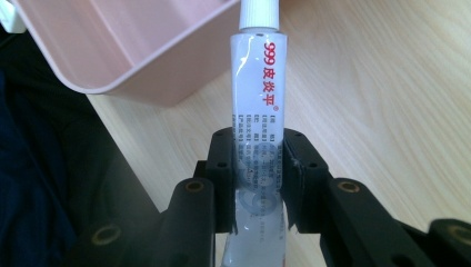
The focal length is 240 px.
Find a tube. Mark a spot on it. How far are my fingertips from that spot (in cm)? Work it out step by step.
Where the fingertips would meet: at (254, 147), depth ≈ 11.2 cm
Tube: at (256, 246), depth ≈ 9.5 cm
Ahead = object depth - fingertip depth = 9.5 - 11.2 = -1.7 cm
Right of the fingertips ≈ -0.1 cm
Down from the fingertips ≈ 3.8 cm
Total distance = √(ahead² + right² + down²) = √((-1.7)² + (-0.1)² + 3.8²) = 4.2 cm
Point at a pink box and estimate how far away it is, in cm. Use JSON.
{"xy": [139, 50], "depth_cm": 26.2}
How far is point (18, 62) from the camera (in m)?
0.35
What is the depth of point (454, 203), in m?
0.24
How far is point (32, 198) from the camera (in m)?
0.30
